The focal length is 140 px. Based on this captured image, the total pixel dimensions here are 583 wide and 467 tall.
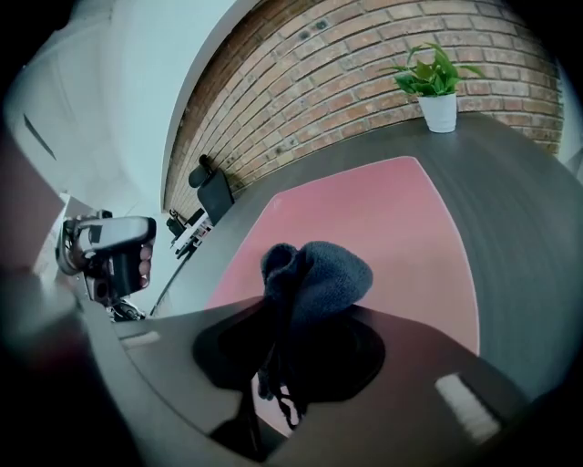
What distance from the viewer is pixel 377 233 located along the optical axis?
162 millimetres

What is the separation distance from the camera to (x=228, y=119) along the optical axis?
60.7cm

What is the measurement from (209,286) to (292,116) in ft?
2.301

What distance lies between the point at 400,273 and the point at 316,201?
215mm

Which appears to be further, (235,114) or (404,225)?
(235,114)

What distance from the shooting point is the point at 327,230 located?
0.219 m

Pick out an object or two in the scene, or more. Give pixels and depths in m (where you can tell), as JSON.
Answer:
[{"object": "dark cloth", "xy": [317, 273], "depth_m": 0.081}, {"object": "small potted plant", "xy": [435, 82]}]

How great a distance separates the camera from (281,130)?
1.897 ft

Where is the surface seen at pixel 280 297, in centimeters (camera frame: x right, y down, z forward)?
(-0.8, 4.5, 8.2)

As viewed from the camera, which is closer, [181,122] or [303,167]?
[303,167]

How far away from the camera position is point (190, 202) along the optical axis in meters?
1.675

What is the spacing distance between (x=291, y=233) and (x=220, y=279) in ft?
0.667

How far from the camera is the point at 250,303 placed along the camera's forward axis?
0.077 metres

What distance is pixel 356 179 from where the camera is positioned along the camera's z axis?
0.269 metres

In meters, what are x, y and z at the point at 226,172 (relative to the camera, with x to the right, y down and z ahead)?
(-0.506, -0.418, 0.956)

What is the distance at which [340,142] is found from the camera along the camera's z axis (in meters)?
0.508

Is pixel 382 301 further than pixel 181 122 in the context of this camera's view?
No

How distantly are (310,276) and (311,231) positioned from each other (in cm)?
16.0
